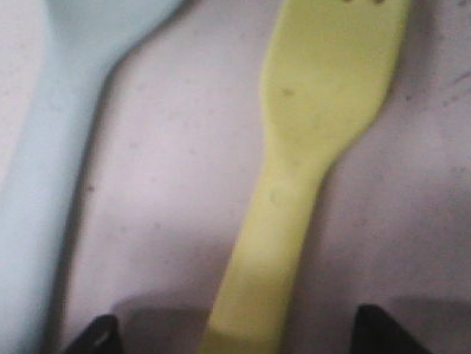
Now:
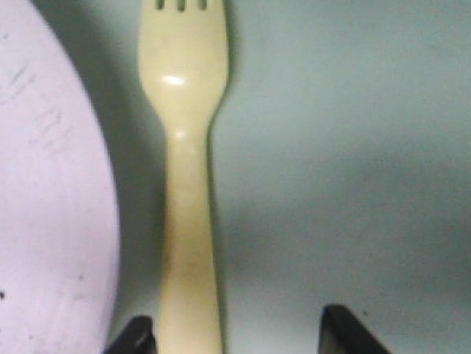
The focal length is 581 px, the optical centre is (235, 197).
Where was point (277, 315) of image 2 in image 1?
out of view
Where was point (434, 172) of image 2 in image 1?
out of view
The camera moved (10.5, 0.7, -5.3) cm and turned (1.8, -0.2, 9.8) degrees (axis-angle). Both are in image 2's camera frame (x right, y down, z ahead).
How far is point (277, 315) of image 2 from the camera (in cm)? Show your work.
Match in image 1: out of view, so can't triangulate
Depth by eye: about 18.2 cm
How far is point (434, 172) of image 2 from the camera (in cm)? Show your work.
Match in image 1: out of view, so can't triangulate
Depth by eye: about 17.9 cm
